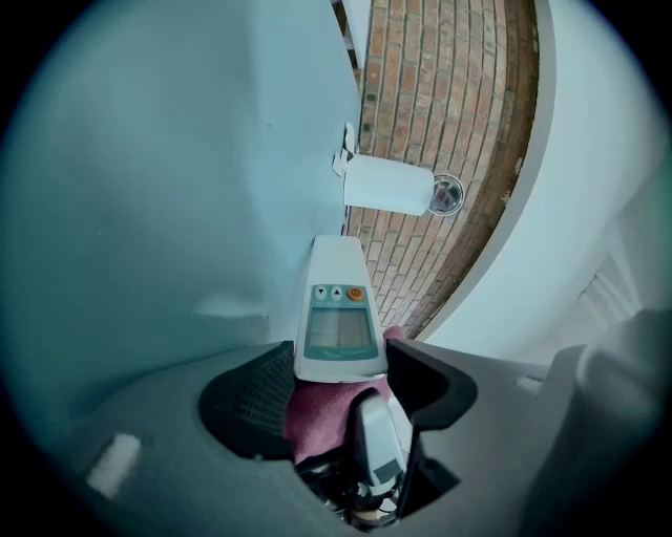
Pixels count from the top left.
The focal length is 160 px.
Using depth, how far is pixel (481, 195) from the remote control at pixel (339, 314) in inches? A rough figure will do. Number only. 30
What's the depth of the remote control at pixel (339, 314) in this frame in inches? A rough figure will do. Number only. 4
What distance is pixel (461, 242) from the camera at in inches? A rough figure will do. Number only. 25
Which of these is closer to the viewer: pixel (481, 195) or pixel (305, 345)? pixel (305, 345)
